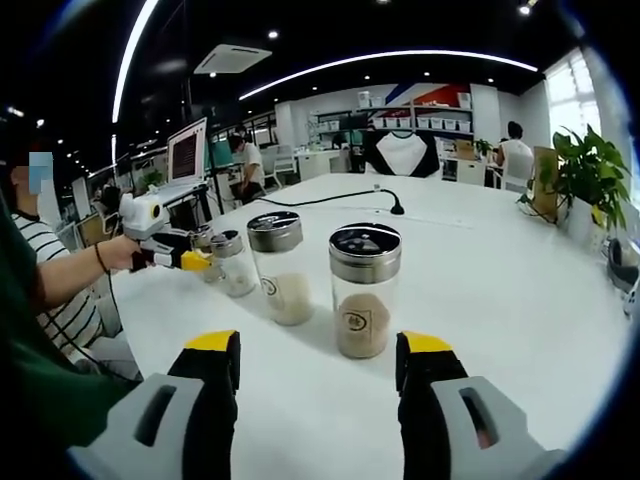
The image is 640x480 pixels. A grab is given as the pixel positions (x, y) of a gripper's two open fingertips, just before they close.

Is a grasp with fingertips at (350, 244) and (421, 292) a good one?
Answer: Yes

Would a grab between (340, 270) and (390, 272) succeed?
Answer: No

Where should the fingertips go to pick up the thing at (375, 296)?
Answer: [[319, 270], [411, 271]]

